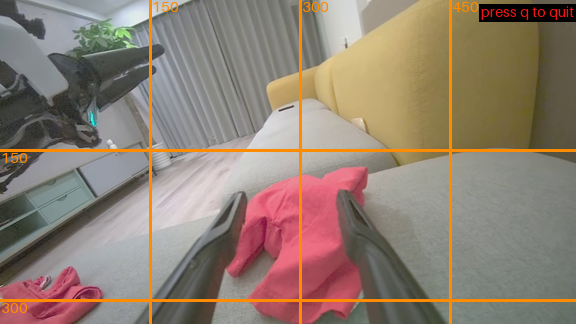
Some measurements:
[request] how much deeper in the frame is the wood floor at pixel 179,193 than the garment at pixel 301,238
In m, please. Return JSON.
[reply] {"value_m": 1.74}
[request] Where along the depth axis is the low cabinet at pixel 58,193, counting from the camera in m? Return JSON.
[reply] {"value_m": 1.79}
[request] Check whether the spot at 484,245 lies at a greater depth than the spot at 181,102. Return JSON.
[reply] {"value": false}
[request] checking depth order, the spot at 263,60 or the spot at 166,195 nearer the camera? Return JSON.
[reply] {"value": "spot at 166,195"}
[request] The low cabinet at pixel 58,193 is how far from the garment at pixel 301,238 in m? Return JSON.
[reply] {"value_m": 2.50}
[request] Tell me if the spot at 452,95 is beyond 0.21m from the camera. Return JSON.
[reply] {"value": true}
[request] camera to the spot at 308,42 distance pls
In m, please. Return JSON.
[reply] {"value_m": 3.37}
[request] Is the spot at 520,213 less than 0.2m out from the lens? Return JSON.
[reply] {"value": false}
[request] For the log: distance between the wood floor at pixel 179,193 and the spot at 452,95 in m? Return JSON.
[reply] {"value_m": 2.02}
